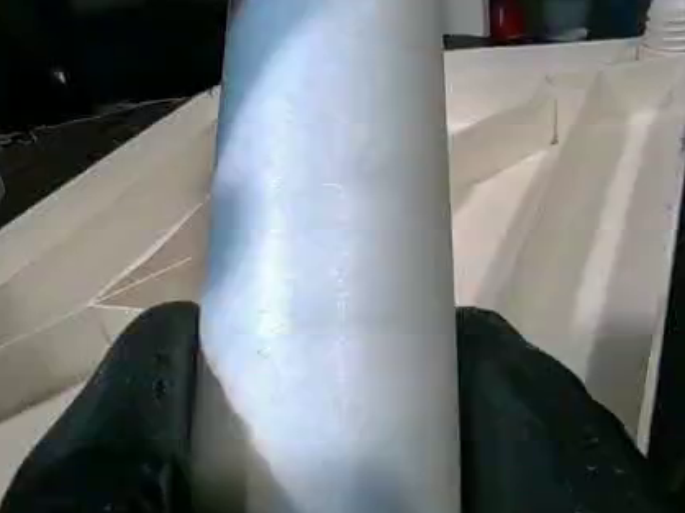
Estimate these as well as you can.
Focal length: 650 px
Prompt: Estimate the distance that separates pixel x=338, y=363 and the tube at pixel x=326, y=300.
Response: around 0.3 inches

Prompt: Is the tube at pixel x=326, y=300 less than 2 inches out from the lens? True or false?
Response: false

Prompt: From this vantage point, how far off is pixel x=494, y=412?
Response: around 3.4 inches

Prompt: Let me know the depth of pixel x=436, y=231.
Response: around 3.9 inches

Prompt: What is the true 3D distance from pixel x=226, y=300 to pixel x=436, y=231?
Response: around 1.3 inches

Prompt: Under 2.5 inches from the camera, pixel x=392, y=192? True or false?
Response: false

